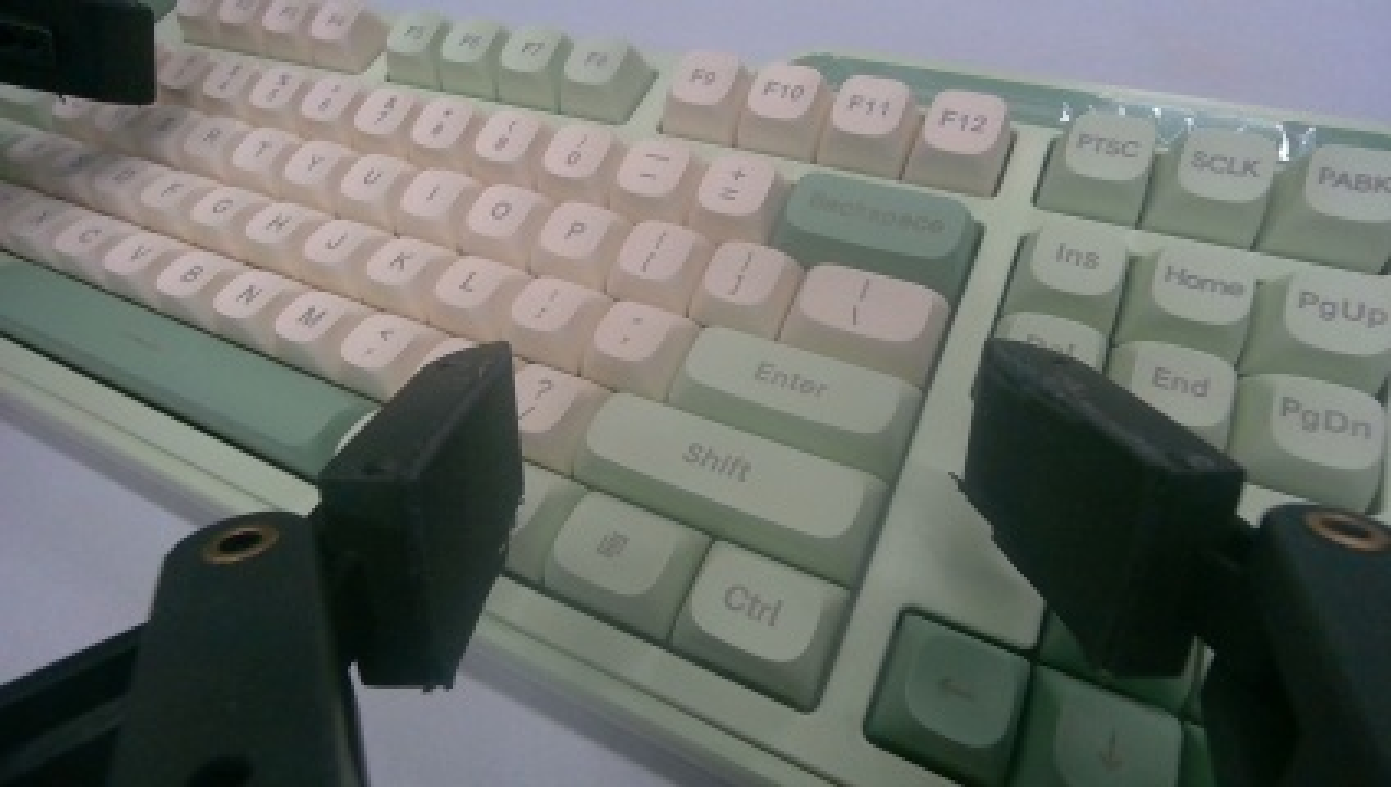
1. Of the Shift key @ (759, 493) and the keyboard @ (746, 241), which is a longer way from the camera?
The keyboard.
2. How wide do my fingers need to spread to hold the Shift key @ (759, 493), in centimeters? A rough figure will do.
2 cm.
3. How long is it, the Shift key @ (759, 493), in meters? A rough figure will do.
0.05 m.
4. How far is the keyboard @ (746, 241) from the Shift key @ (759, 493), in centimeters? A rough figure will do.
6 cm.
